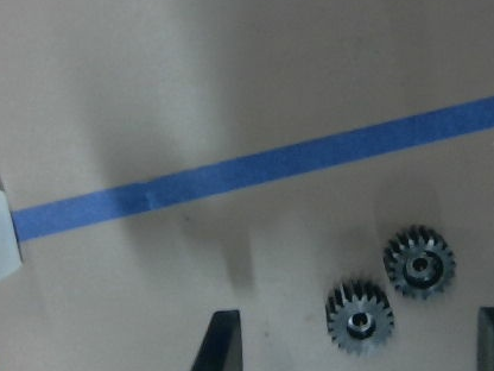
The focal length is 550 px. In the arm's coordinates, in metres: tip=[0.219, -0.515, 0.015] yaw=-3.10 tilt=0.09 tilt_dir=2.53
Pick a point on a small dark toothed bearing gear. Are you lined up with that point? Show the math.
Small dark toothed bearing gear: pixel (419, 259)
Going straight down, the gripper lands at: (350, 304)
Offset right in the picture ~ 0.023 m
Offset up in the picture ~ 0.014 m
Picture right, in the arm's axes = (cos(yaw), sin(yaw)) = (cos(-3.10), sin(-3.10)) = (-0.999, -0.042)
Picture up, in the arm's axes = (-sin(yaw), cos(yaw)) = (0.042, -0.999)
Move = offset right * picture right + offset up * picture up = 0.023 * (-0.999, -0.042) + 0.014 * (0.042, -0.999) = (-0.022, -0.015) m
New position = tip + move = (0.219, -0.515) + (-0.022, -0.015) = (0.197, -0.530) m
Length of the move = sqrt((-0.022)**2 + (-0.015)**2) = 0.027 m
Lined up (within 0.02 m)? 0.027 >= 0.02, so no
